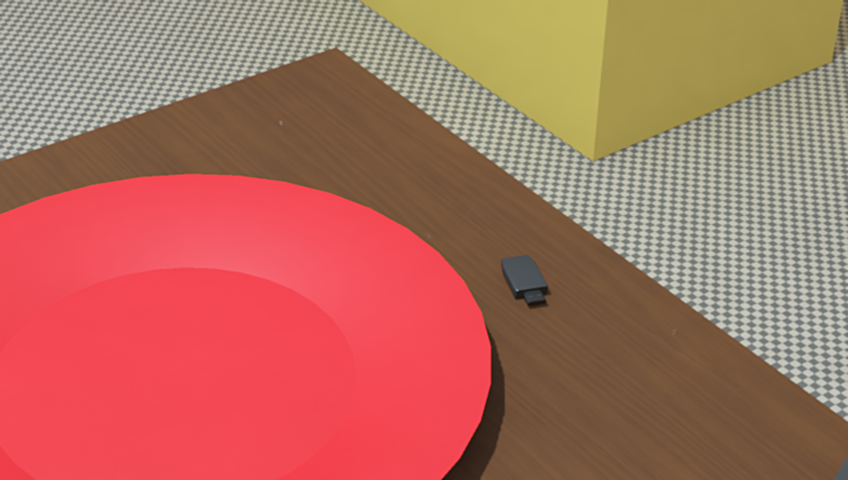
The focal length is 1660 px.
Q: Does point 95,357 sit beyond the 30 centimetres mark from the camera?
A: yes
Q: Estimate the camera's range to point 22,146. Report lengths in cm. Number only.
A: 243.6
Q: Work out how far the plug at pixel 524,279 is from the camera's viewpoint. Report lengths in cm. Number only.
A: 69.3
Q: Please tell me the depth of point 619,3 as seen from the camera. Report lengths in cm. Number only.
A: 228.6
